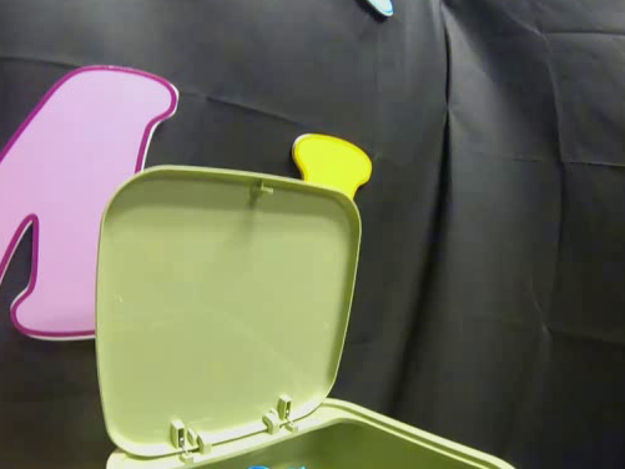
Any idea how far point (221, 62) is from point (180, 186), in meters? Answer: I get 0.278 meters.
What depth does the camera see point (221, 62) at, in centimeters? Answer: Somewhere near 41.4 centimeters.
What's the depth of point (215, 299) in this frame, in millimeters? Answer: Looks like 236 millimeters.
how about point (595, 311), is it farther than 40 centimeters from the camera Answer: Yes.
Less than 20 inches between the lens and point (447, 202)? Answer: No.
